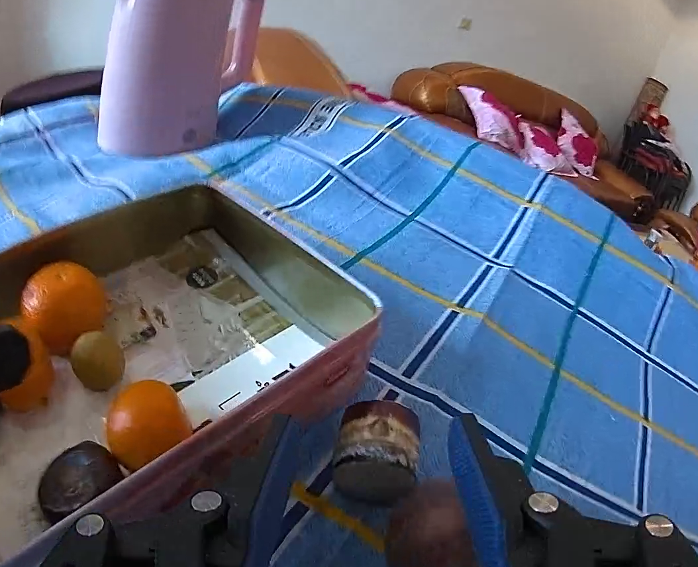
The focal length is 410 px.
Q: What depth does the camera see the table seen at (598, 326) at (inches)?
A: ~10.9in.
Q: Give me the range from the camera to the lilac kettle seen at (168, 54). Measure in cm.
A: ~31.0cm.
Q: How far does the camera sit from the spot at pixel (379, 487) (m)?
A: ~0.135m.
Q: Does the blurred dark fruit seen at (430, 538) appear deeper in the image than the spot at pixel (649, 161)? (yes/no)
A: No.
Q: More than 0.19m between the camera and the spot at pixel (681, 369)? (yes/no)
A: Yes.
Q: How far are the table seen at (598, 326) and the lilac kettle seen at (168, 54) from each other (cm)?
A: ~44.3cm.
